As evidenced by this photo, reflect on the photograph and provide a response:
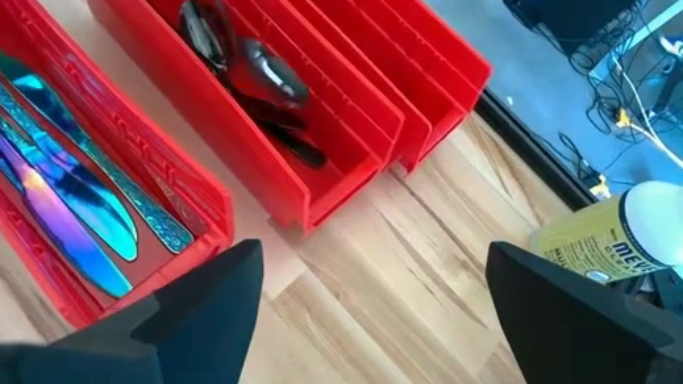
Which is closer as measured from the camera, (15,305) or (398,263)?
(15,305)

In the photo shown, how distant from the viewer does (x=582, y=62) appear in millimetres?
2347

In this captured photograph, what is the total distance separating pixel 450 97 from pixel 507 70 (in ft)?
6.314

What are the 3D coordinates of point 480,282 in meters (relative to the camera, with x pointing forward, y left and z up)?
(0.403, -0.131, -0.084)

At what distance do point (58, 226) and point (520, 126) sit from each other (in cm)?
45.0

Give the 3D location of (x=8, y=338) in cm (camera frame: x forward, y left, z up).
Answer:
(27.2, 21.4, -9.4)

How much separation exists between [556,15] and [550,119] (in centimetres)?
63.9

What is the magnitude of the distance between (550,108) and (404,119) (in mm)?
2069

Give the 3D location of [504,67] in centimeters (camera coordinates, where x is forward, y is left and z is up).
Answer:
(212.1, -81.1, 61.9)

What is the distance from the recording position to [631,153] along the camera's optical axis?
216.7 centimetres

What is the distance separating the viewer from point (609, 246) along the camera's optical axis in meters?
0.351

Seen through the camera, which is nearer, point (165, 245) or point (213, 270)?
point (213, 270)

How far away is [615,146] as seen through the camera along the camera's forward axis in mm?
2153

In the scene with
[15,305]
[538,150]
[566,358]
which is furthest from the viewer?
[538,150]

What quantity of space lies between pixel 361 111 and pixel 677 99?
274.2cm

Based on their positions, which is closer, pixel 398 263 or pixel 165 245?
pixel 165 245

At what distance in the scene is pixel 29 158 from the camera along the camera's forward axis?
1.023 feet

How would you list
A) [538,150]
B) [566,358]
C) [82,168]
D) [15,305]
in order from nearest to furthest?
[566,358] < [15,305] < [82,168] < [538,150]

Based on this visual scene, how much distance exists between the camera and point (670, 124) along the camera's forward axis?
2308 mm

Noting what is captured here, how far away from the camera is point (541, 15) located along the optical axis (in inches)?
91.63

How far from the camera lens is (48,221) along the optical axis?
0.975 feet

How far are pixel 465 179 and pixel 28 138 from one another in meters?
0.387

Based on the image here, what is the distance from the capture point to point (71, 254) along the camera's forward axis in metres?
0.295
